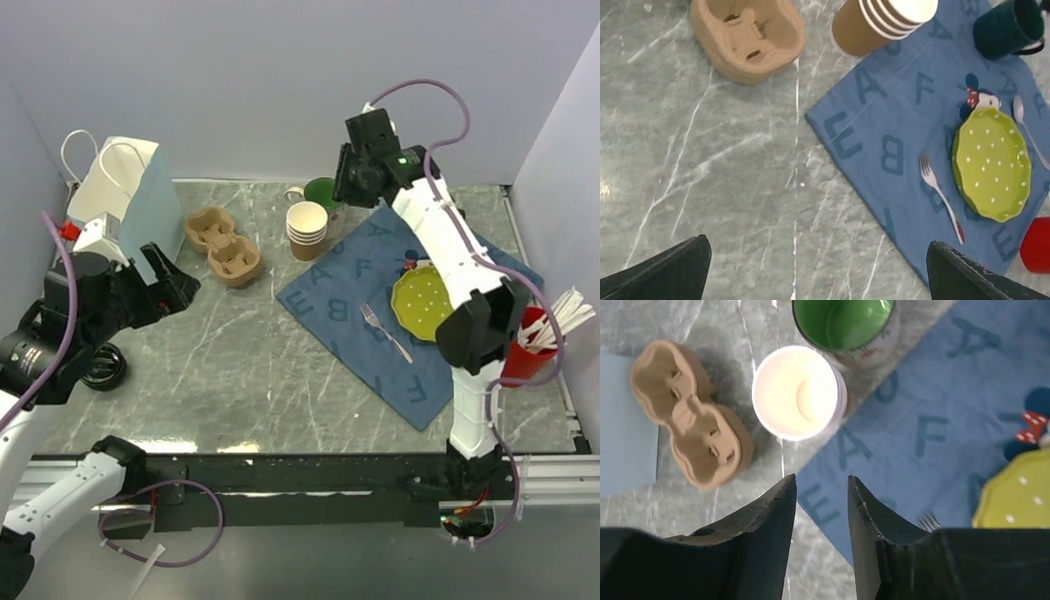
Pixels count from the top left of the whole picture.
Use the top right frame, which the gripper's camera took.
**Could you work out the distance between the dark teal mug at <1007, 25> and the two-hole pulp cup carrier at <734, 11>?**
Approximately 45.9 cm.

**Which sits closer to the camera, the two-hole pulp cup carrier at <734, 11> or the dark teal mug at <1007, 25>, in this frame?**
The two-hole pulp cup carrier is the nearer one.

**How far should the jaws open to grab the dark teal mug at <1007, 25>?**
About 11.6 cm, judging by the image.

